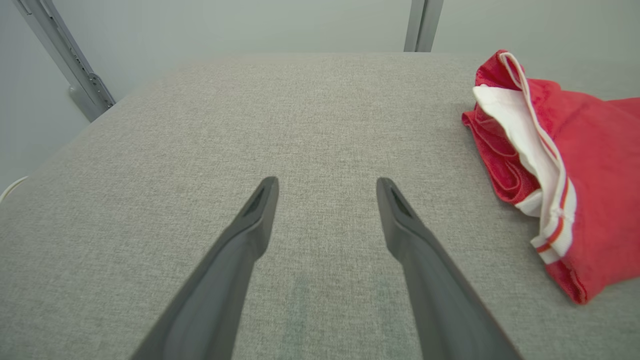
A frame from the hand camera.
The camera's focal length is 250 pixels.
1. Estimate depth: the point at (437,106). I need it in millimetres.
approx. 256 millimetres
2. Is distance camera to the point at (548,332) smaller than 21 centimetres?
yes
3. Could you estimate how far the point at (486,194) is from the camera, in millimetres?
approx. 178 millimetres
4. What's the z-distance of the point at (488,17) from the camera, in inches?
approx. 23.6 inches
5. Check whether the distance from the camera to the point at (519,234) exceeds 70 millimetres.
yes
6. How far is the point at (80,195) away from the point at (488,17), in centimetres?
approx. 85.1 centimetres
